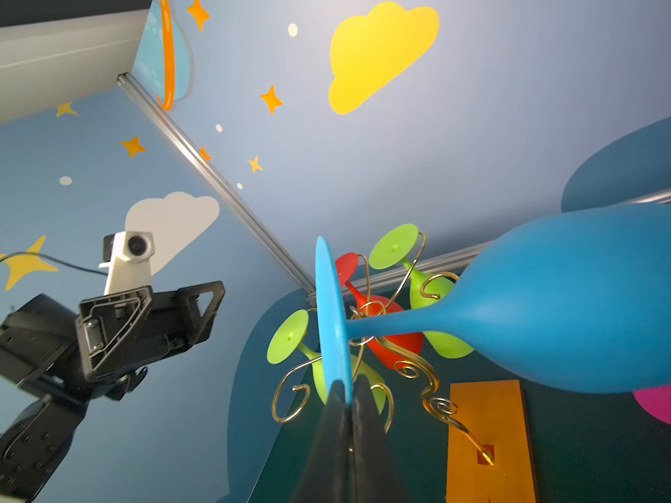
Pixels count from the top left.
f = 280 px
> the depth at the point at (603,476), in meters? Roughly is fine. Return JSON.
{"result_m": 0.36}
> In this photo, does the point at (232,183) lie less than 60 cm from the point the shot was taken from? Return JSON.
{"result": false}
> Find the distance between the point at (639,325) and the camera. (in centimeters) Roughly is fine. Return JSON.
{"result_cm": 10}
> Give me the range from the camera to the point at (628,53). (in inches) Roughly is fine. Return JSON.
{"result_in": 15}
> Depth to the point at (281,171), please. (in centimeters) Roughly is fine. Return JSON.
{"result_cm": 78}
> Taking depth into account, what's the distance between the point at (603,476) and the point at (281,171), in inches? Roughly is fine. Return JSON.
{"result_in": 31}
